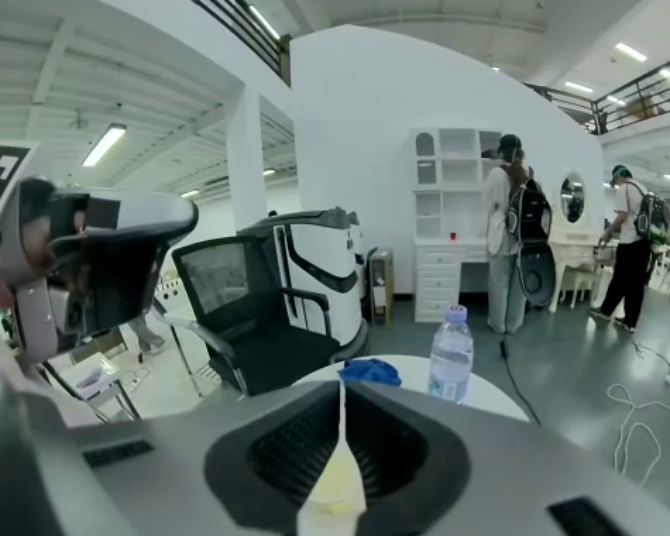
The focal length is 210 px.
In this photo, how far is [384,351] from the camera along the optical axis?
1526 mm

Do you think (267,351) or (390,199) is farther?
(390,199)

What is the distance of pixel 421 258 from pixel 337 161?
1.426m

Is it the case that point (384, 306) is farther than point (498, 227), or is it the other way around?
point (384, 306)

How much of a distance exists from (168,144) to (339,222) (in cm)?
307.3

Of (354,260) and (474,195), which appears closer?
(354,260)

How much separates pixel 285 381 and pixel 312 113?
270.6 centimetres

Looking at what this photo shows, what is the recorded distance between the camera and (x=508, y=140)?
117.4 centimetres

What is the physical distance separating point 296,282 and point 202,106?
2.561 meters

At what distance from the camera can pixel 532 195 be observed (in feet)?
3.507

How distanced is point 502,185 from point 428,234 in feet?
2.999

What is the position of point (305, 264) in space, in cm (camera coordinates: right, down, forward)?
(-16.6, -2.0, 117.8)

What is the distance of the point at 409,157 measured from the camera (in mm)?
1937

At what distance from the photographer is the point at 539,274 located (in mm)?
1160

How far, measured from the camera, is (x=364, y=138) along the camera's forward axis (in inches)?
83.47

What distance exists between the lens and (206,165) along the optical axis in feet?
12.581

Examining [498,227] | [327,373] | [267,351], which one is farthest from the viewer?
[498,227]

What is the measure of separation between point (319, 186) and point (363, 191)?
20.33 inches

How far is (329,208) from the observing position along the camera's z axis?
7.899 feet

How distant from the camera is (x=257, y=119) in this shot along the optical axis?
169.6 centimetres

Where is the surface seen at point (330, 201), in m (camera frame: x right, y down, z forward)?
(-0.051, -0.773, 2.388)

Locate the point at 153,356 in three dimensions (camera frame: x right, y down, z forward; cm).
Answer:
(-211.5, 99.8, 192.1)

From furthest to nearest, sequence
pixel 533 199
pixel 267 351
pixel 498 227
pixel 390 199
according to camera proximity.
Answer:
pixel 390 199 → pixel 498 227 → pixel 533 199 → pixel 267 351
